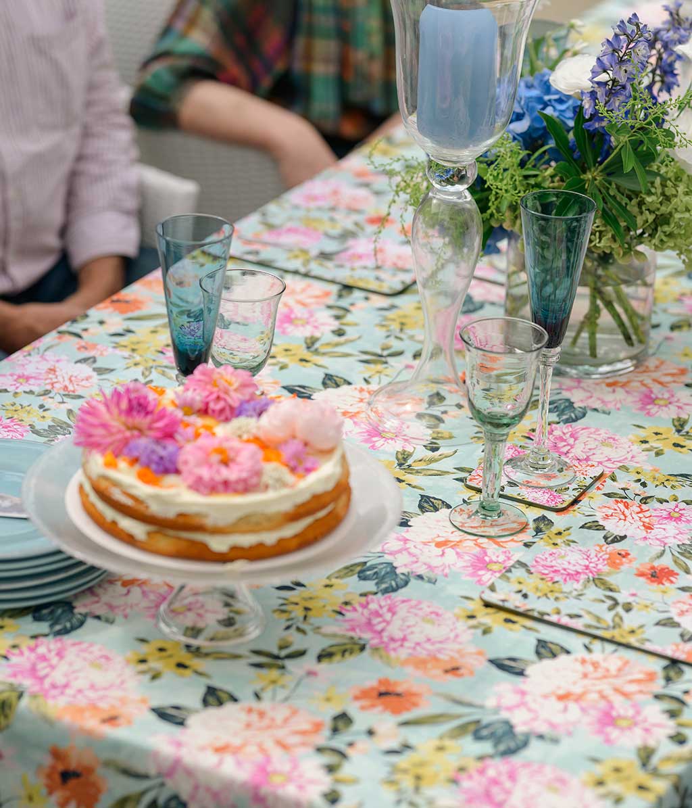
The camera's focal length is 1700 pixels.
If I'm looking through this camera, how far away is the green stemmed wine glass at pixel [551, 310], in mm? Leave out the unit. 1465
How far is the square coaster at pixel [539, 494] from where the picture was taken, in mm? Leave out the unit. 1459
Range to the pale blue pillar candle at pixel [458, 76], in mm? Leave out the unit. 1474
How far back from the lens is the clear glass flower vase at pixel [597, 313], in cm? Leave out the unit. 165.3
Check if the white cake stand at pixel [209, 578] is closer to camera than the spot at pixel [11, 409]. yes
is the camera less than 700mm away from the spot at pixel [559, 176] no
